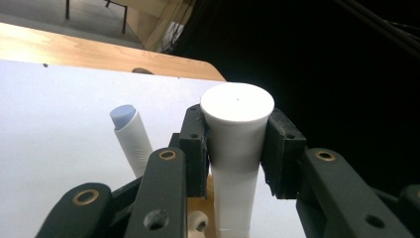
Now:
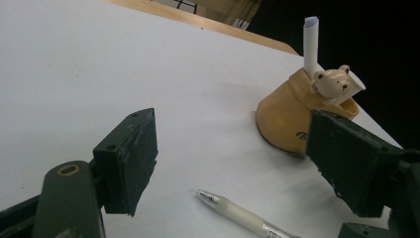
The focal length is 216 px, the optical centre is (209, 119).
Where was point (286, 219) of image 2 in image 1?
out of view
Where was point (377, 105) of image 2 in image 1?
[308, 115]
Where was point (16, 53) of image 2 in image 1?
out of view
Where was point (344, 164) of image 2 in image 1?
on the gripper
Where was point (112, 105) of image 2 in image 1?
out of view
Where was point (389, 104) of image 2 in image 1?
[317, 114]
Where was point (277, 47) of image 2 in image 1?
[194, 69]
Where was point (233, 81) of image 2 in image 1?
[72, 168]
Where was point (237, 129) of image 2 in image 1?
out of view
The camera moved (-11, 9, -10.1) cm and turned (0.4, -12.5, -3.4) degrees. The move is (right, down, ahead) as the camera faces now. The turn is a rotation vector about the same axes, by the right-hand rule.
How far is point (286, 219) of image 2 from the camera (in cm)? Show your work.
Same point in image 1: out of view, so can't triangulate
Estimated depth: about 18.5 cm
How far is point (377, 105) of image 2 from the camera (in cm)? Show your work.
Same point in image 1: (308, 115)
Lens distortion: small
Without the rotation = (308, 115) rotated by (-0.4, 12.5, 3.4) degrees = (372, 124)
Disparity in y = 124 - 105 = 19 px
Pixels from centre = 124 - 119 = 5 px
Depth = (focal length * move down - pixels from centre * move ahead) / disparity = (216 * 9 - 5 * (-10.1)) / 19 = (1944 - (-50.5)) / 19 = 1994.5 / 19 = 105.0 cm
